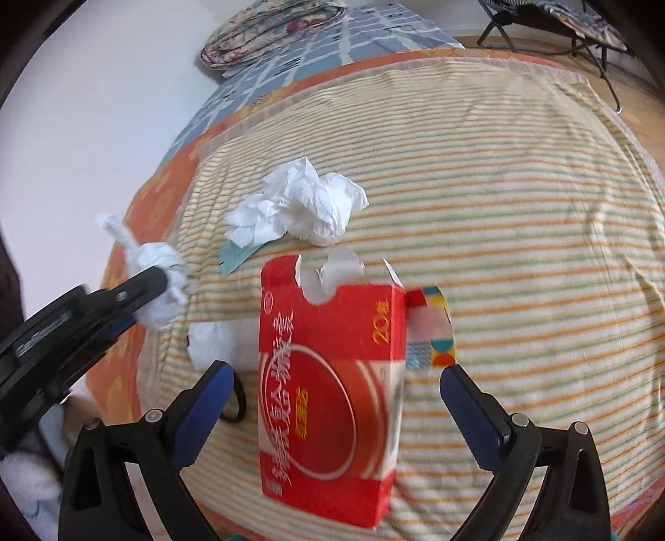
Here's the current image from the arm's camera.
Of the tissue located at 303,204 and the spot at 301,447, nearest the camera position is the spot at 301,447.
The estimated depth of the open red carton located at 332,374 from the camera is 11.9 cm.
From where the picture was taken, the small colourful box located at 430,328 is about 12.4 cm away.
Out of the spot at 314,329 and the spot at 473,174, the one further from the camera is the spot at 473,174.
Of the spot at 449,469 and the towel located at 519,207, the shallower in depth is the spot at 449,469.
Measured from the camera, the spot at 389,316 is 11.7 cm away.
The z-distance from the camera to the spot at 350,205 is 16.5 cm.
Along the camera's viewing axis, the spot at 227,328 is 17.9 cm out.
